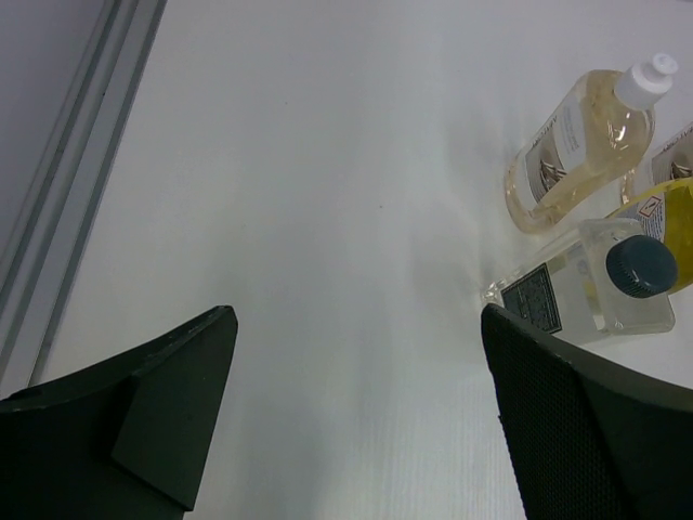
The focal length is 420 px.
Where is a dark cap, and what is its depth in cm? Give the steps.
Pixel: (641, 264)
Endpoints: (611, 281), (670, 253)
Size in the image = √((670 - 611)² + (281 - 253)²) = 65 px
True size ≈ 3.5 cm
Distance = focal length · true size / size in the image = 420 · 3.5 / 65 = 22.6 cm
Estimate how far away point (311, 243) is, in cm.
40.8
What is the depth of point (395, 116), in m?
0.473
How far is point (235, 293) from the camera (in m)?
0.382
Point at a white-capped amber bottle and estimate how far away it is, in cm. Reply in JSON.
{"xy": [596, 138], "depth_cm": 31.8}
